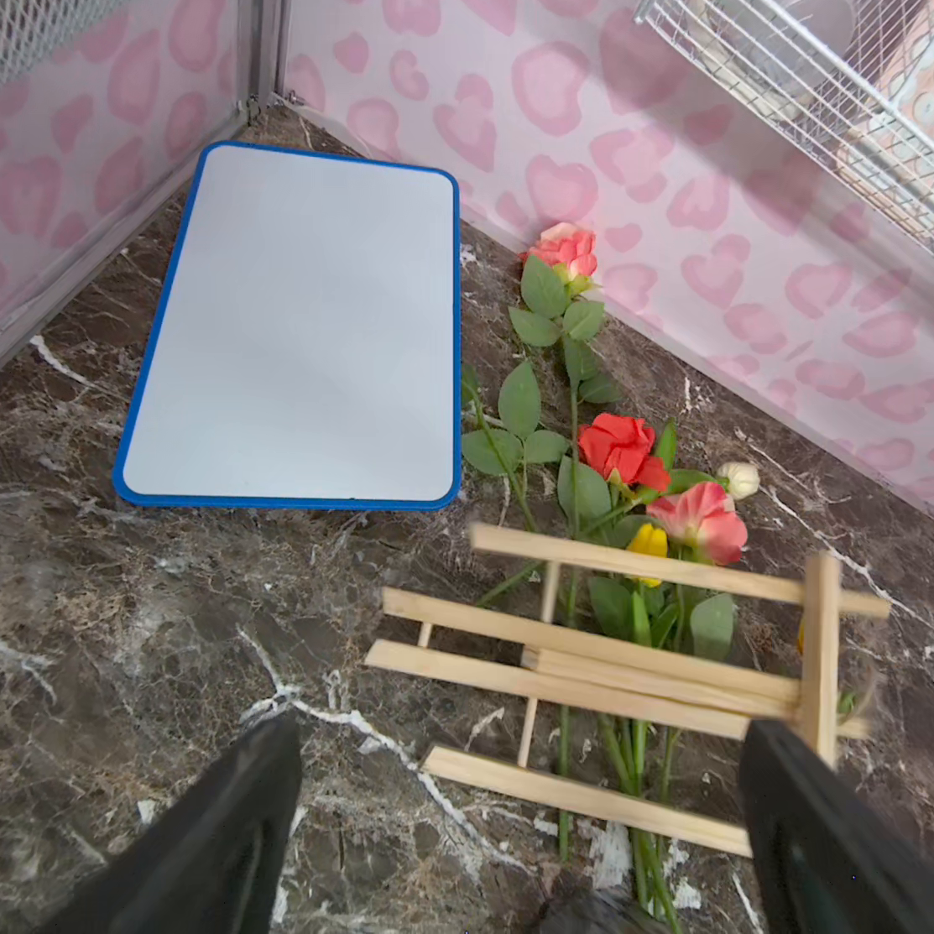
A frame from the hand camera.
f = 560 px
**Question:** Would the blue-framed whiteboard at (294,404) overhang the gripper less than the pink tulip at (696,516) does?
**Answer:** no

**Question:** Before grasping, the arm should get the blue-framed whiteboard at (294,404) into the image centre. Should the camera yaw left or right?
**Answer:** left

**Question:** Pulling the pink tulip at (696,516) toward the side edge of the photo it's closest to: right or left?
**Answer:** right

**Question:** To describe the pink tulip at (696,516) compared to the blue-framed whiteboard at (294,404) in real life, which word is inaccurate, smaller or bigger?
**Answer:** bigger

